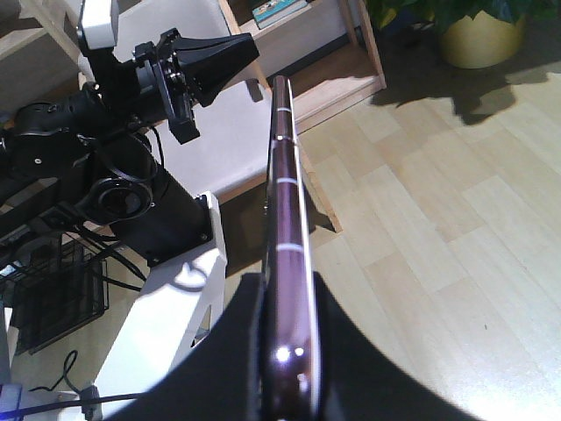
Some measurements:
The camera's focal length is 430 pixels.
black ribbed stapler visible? no
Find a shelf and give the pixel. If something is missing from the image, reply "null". column 338, row 95
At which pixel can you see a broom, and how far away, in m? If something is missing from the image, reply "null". null
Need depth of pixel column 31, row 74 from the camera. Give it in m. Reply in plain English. About 1.62 m from the camera.
